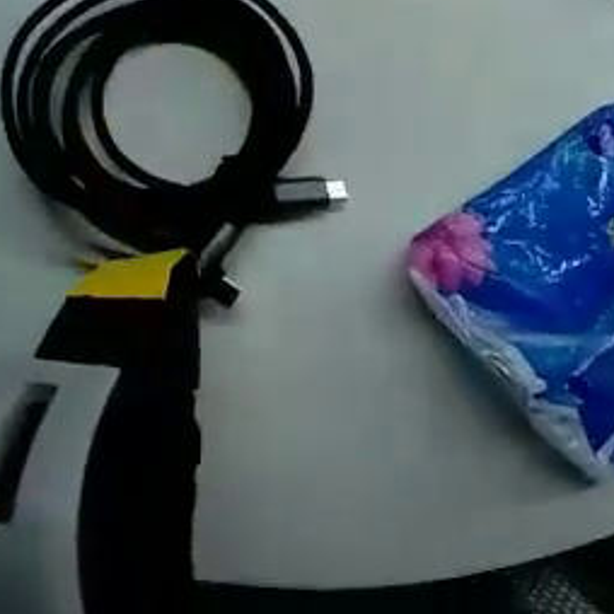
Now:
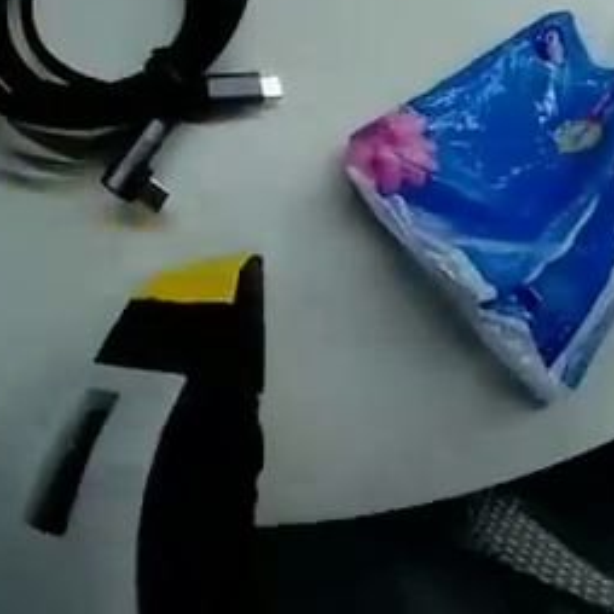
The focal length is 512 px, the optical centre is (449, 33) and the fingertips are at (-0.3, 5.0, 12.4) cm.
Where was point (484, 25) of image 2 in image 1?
[536, 120]
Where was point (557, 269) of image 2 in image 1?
[607, 359]
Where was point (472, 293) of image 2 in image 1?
[524, 387]
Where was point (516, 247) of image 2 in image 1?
[567, 341]
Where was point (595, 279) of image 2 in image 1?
out of view
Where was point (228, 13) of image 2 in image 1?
[294, 121]
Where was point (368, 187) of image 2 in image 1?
[429, 288]
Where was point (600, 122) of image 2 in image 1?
out of view
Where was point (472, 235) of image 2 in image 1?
[526, 331]
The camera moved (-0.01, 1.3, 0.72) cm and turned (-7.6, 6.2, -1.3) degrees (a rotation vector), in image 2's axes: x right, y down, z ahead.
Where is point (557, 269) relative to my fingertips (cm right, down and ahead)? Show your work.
Same point in image 1: (607, 359)
Lens distortion: too large to triangulate
Depth ≈ 15.5 cm
Right of the camera ≈ 3.6 cm
Down from the camera ≈ 7.9 cm
From the fingertips = (right, down, depth) − fingertips = (3.6, 7.9, 15.5) − (-0.3, 5.0, 12.4) = (3.9, 2.9, 3.1) cm
Is that point where the fingertips would close? no
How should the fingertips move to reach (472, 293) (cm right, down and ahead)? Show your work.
Same point in image 1: (524, 387)
Lens distortion: too large to triangulate
Depth ≈ 11.4 cm
Right of the camera ≈ 0.6 cm
Down from the camera ≈ 6.4 cm
From the fingertips = (right, down, depth) − fingertips = (0.6, 6.4, 11.4) − (-0.3, 5.0, 12.4) = (0.9, 1.4, -1.0) cm
Is that point where the fingertips would close? maybe
